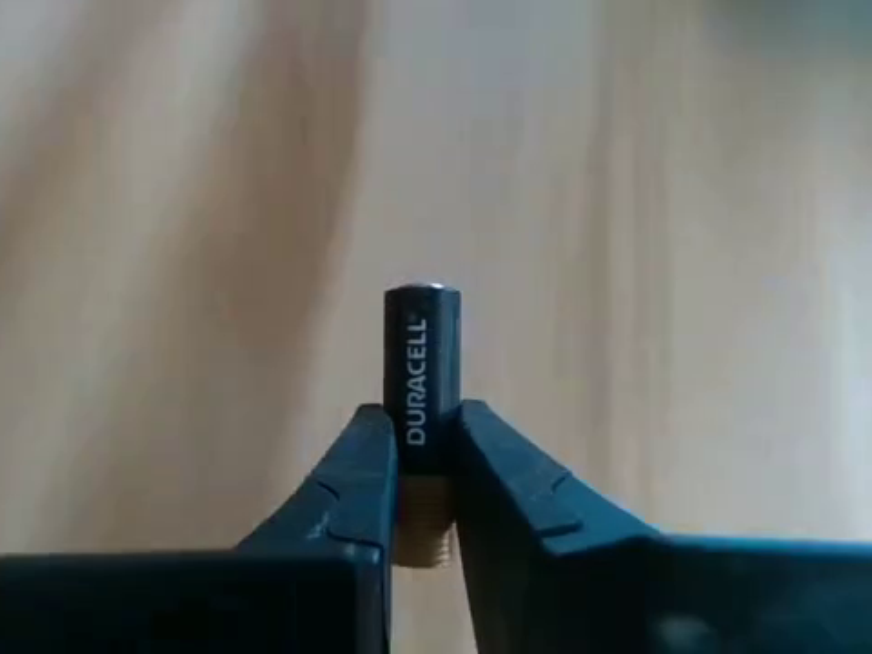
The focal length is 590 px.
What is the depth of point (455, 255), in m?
0.15
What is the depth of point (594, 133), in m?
0.18
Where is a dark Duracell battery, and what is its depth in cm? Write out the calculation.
Position in the image: (420, 346)
Edges: (422, 284), (422, 475)
Apparent span = 475 - 284 = 191 px
Real span ≈ 3.1 cm
Depth = focal length × real span / apparent span = 590 × 3.1 / 191 = 9.6 cm
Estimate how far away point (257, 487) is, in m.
0.13
